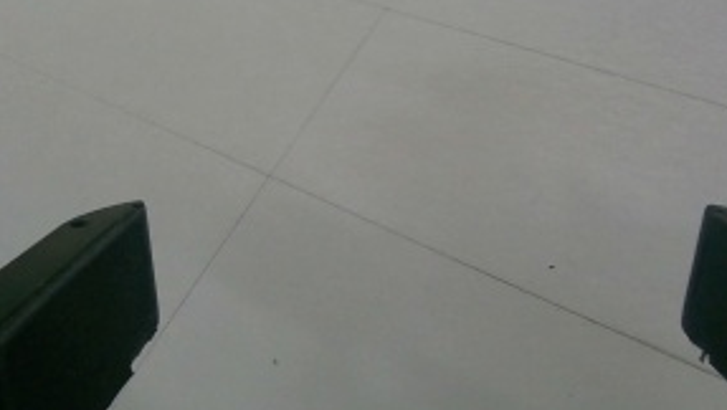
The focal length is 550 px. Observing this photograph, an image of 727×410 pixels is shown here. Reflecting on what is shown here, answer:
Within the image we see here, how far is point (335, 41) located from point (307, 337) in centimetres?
12.6

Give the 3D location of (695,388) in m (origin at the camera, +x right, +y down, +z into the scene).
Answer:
(0.094, 0.052, 0.155)

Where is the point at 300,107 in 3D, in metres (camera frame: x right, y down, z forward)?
(-0.026, -0.040, 0.223)

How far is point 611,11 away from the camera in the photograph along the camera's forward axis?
0.718ft

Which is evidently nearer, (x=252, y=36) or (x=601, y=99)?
(x=601, y=99)

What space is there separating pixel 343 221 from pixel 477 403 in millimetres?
75

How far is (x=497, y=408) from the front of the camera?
0.162 meters

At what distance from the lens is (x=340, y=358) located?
17.6 cm

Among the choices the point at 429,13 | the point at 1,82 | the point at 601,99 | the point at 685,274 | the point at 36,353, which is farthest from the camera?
the point at 1,82

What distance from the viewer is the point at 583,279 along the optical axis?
0.174 meters

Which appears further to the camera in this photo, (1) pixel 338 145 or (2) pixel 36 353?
(1) pixel 338 145

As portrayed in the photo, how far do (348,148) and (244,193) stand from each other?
0.141ft

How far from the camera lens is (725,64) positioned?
0.199 meters

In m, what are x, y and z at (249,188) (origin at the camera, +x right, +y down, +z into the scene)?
(-0.043, -0.006, 0.210)

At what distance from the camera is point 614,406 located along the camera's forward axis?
15.7 centimetres

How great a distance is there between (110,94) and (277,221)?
107 mm

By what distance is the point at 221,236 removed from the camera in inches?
7.97

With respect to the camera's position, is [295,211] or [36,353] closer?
[36,353]

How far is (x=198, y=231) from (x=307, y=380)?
0.230ft

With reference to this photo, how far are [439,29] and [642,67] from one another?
0.080 meters

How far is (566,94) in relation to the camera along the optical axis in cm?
20.5

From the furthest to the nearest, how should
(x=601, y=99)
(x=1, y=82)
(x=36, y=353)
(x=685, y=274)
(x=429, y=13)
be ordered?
(x=1, y=82) → (x=429, y=13) → (x=601, y=99) → (x=685, y=274) → (x=36, y=353)

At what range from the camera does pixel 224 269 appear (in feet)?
0.644
